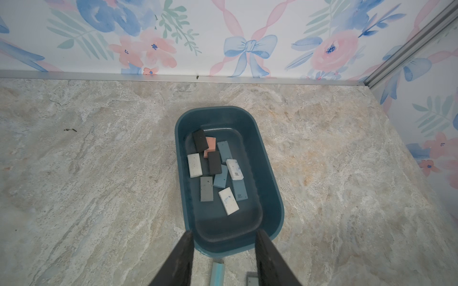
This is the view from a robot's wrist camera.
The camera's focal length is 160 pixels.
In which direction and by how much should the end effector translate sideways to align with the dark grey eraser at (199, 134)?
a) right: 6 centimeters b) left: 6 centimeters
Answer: b
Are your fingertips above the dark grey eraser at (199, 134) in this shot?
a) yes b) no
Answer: b
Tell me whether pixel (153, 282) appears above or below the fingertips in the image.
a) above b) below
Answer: b
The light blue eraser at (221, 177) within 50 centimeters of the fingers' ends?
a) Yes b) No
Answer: a
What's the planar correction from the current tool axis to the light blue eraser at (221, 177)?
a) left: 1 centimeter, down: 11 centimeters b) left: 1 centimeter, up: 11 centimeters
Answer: a
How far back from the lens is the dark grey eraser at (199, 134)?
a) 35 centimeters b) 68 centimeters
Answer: a
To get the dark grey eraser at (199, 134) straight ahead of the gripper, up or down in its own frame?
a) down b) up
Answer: a
